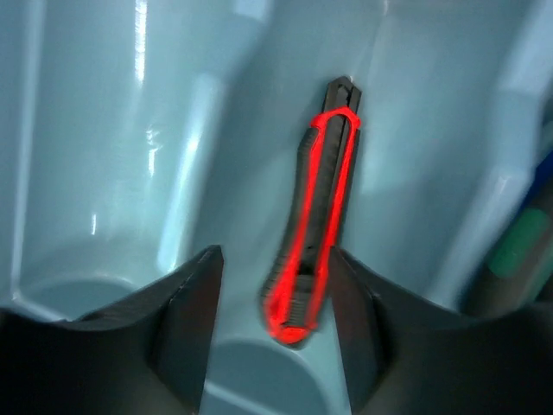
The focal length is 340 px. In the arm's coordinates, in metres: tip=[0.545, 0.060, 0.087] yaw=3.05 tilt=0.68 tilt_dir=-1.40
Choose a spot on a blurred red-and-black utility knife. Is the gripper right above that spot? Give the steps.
Blurred red-and-black utility knife: pixel (315, 234)
Spot straight below the gripper: (289, 229)
Offset right in the image ≈ 0.014 m
Offset up in the image ≈ -0.003 m
Image right, in the arm's axes = (cos(yaw), sin(yaw)) = (cos(3.05), sin(3.05)) = (-0.996, 0.091)
Image up, in the arm's axes = (-sin(yaw), cos(yaw)) = (-0.091, -0.996)
Move = offset right × image right + offset up × image up = 0.014 × (-0.996, 0.091) + (-0.003) × (-0.091, -0.996) = (-0.014, 0.004) m
Target = tip + move = (0.545, 0.060) + (-0.014, 0.004) = (0.531, 0.064) m
Distance to move = √((-0.014)² + 0.004²) = 0.015 m
Lined up (within 0.02 m)? 0.015 < 0.02, so yes
